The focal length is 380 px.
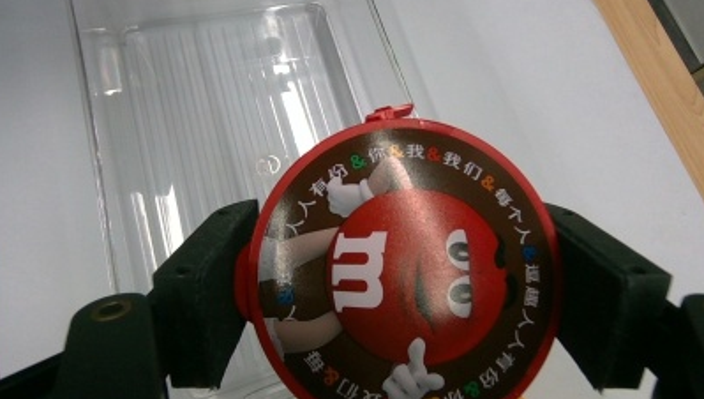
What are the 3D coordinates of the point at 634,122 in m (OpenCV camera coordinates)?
(0.243, -0.066, 0.324)

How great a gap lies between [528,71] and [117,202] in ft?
1.07

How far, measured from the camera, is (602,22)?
0.35m

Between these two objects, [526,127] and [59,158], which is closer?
[59,158]

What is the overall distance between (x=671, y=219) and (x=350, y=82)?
27.7cm

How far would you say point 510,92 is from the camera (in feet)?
1.02

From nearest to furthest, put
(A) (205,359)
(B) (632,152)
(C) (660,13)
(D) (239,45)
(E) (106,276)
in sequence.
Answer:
(A) (205,359), (E) (106,276), (D) (239,45), (B) (632,152), (C) (660,13)

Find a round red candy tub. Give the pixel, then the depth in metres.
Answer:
(408, 272), 0.074 metres

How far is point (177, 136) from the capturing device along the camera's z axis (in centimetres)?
25.6

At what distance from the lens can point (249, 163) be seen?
258mm

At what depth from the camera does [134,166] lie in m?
0.25

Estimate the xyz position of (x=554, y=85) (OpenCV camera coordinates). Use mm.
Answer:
(173, -97, 322)

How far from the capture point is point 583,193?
0.29 m

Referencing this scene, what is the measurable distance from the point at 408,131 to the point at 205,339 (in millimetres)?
54

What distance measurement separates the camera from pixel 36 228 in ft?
0.74

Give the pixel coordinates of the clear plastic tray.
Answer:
(94, 120)

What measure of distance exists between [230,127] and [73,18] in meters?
0.14

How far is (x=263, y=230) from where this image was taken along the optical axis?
0.07 meters

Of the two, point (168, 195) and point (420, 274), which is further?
point (168, 195)
